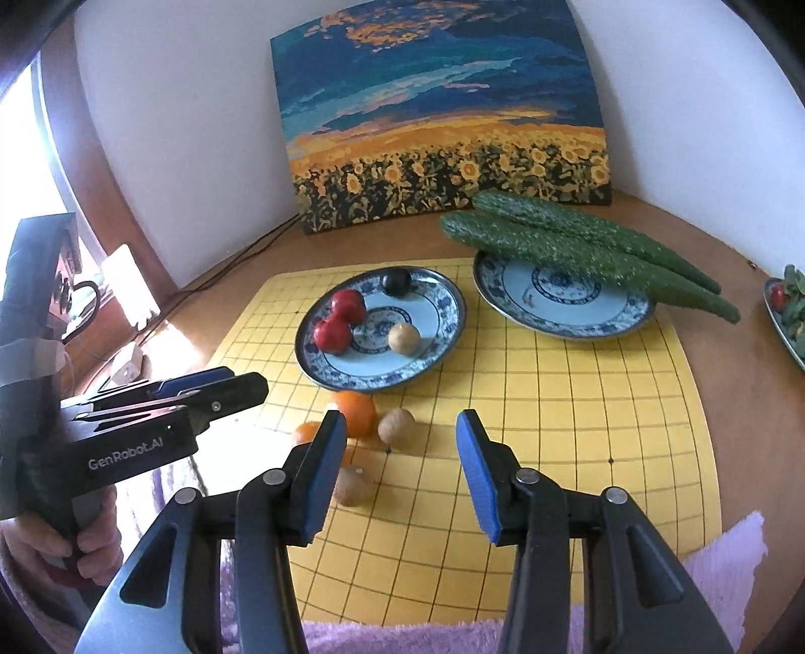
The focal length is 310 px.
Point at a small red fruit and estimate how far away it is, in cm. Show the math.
Position in the image: (331, 334)
Endpoints: (313, 332), (351, 337)
Size in pixels = √((351 - 313)² + (337 - 332)²) = 38 px
Real size ≈ 3.1 cm
Distance = focal length × real size / size in pixels = 310 × 3.1 / 38 = 25.3 cm
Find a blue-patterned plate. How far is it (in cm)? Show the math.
Position in the image: (434, 307)
Endpoints: (296, 357), (464, 301)
Size in pixels = √((464 - 296)² + (357 - 301)²) = 177 px
Real size ≈ 14.6 cm
Distance = focal length × real size / size in pixels = 310 × 14.6 / 177 = 25.6 cm
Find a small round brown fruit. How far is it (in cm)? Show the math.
Position in the image: (403, 337)
Endpoints: (388, 334), (419, 343)
Size in pixels = √((419 - 388)² + (343 - 334)²) = 32 px
Real size ≈ 2.4 cm
Distance = focal length × real size / size in pixels = 310 × 2.4 / 32 = 23.2 cm
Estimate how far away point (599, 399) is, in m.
0.17
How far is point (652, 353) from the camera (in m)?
0.18
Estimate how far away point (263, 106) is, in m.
0.39
